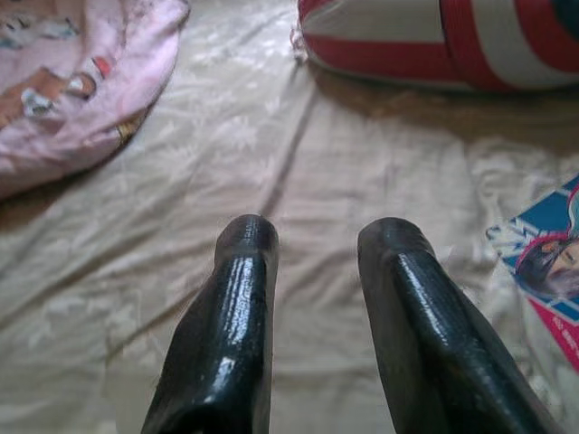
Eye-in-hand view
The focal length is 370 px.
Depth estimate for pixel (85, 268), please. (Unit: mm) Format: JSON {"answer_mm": 413}
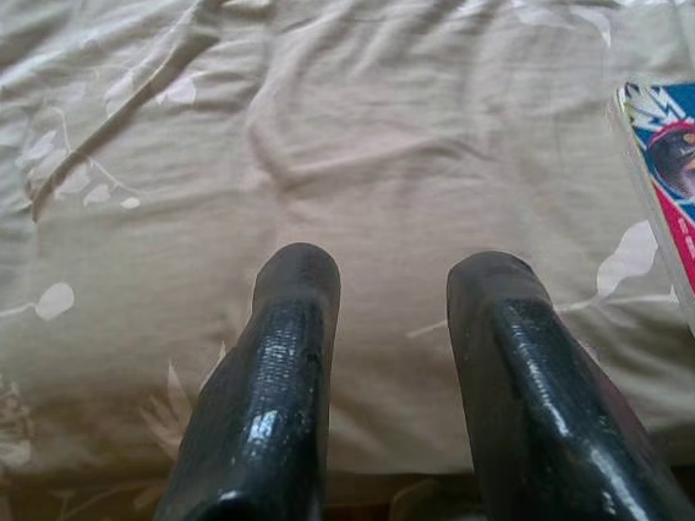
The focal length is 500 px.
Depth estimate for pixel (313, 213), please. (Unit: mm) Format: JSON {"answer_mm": 277}
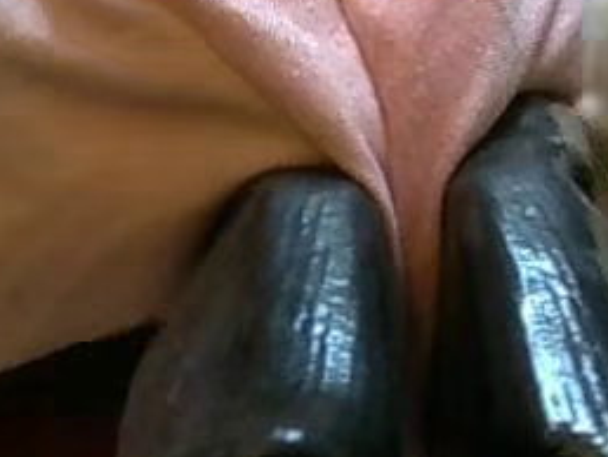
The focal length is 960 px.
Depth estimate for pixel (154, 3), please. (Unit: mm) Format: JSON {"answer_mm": 83}
